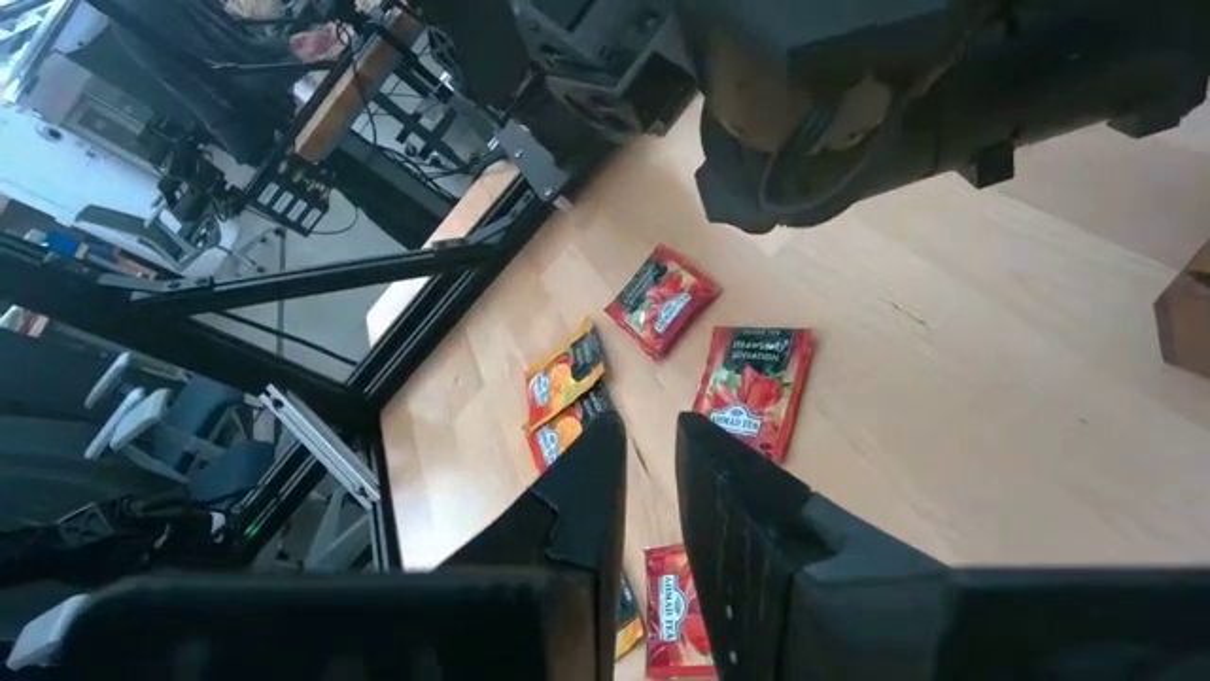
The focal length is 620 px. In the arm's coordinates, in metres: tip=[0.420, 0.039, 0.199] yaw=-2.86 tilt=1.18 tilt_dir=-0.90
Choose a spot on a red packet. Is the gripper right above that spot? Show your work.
Red packet: pixel (753, 379)
Where the gripper would land: (1001, 639)
Error right in the image ~ -0.074 m
Error up in the image ~ 0.143 m
Image right, in the arm's axes = (cos(yaw), sin(yaw)) = (cos(-2.86), sin(-2.86)) = (-0.961, -0.278)
Image up, in the arm's axes = (-sin(yaw), cos(yaw)) = (0.278, -0.961)
Move = error right * image right + error up * image up = -0.074 * (-0.961, -0.278) + 0.143 * (0.278, -0.961) = (0.111, -0.117) m
Goal = tip + move = (0.420, 0.039) + (0.111, -0.117) = (0.531, -0.078) m
Length of the move = sqrt(0.111**2 + (-0.117)**2) = 0.161 m
Lined up (within 0.02 m)? 0.161 >= 0.02, so no
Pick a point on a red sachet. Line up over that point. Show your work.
Red sachet: pixel (677, 644)
Where the gripper would land: (1001, 639)
Error right in the image ~ -0.143 m
Error up in the image ~ 0.016 m
Image right, in the arm's axes = (cos(yaw), sin(yaw)) = (cos(-2.86), sin(-2.86)) = (-0.961, -0.278)
Image up, in the arm's axes = (-sin(yaw), cos(yaw)) = (0.278, -0.961)
Move = error right * image right + error up * image up = -0.143 * (-0.961, -0.278) + 0.016 * (0.278, -0.961) = (0.142, 0.024) m
Goal = tip + move = (0.420, 0.039) + (0.142, 0.024) = (0.562, 0.063) m
Length of the move = sqrt(0.142**2 + 0.024**2) = 0.144 m
Already lined up (within 0.02 m)? 0.144 >= 0.02, so no
